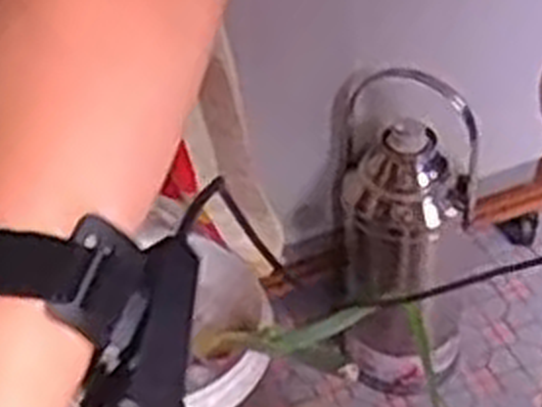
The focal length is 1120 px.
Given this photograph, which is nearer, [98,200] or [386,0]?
[98,200]

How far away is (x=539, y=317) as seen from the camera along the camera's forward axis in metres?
1.487

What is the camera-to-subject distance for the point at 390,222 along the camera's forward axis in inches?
50.47

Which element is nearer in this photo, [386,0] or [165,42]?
[165,42]

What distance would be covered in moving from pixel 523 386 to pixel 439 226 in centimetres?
30.0

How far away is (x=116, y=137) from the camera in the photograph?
1.173 ft

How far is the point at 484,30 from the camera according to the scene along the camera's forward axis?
1.282m

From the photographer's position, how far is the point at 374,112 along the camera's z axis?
4.172 ft

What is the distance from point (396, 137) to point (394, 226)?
0.101 metres

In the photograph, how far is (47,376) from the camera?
0.337 m

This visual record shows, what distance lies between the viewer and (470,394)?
4.702 feet

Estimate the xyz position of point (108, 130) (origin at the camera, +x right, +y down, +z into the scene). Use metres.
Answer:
(-0.052, -0.023, 0.355)

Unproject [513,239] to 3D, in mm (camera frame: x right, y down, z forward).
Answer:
(335, 49, 1590)

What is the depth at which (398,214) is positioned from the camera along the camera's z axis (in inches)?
50.25

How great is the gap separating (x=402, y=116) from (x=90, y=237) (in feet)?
3.052

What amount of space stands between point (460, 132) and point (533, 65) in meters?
0.154

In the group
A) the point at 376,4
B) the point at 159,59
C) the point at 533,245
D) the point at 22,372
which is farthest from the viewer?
the point at 533,245

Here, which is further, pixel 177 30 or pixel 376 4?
pixel 376 4

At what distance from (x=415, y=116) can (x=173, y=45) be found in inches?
35.52

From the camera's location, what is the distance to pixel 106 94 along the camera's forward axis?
0.353m

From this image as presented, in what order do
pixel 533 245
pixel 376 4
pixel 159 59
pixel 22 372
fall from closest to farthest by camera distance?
pixel 22 372, pixel 159 59, pixel 376 4, pixel 533 245

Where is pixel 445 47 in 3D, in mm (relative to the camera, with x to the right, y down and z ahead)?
(195, -175, 1267)

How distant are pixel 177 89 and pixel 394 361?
3.518 feet
